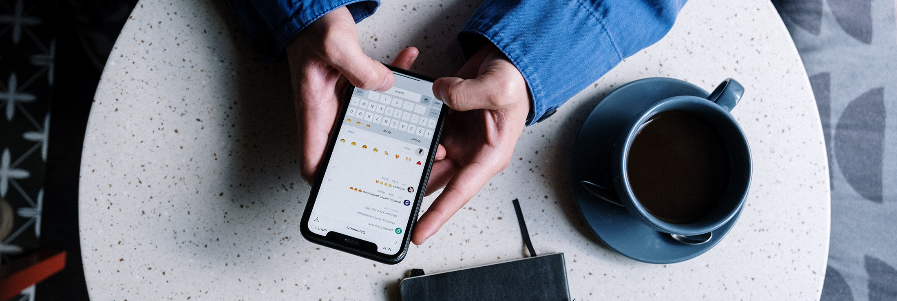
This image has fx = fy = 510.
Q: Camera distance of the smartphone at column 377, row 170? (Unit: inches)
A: about 16 in
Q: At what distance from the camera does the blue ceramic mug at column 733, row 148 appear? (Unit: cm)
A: about 37 cm
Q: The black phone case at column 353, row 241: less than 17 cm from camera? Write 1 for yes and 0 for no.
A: 0
